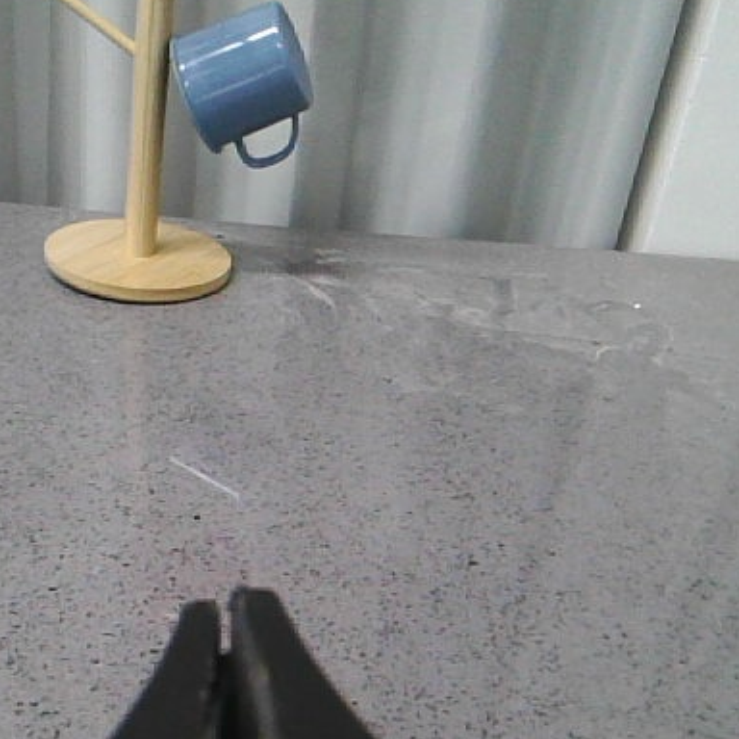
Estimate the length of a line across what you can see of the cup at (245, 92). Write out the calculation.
Physical size ≈ 7.3 cm
Endpoints: (192, 113), (307, 69)
Apparent size = √((307 - 192)² + (113 - 69)²) = 123 px
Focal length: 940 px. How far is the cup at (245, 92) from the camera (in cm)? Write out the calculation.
Depth = focal length · physical size / apparent size = 940 · 7.3 / 123 = 55.8 cm
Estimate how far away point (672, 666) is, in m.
0.328
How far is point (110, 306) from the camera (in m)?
0.576
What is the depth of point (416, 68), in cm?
71.5
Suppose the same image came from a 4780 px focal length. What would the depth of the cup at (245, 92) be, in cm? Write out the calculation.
Depth = focal length · physical size / apparent size = 4780 · 7.3 / 123 = 283.7 cm
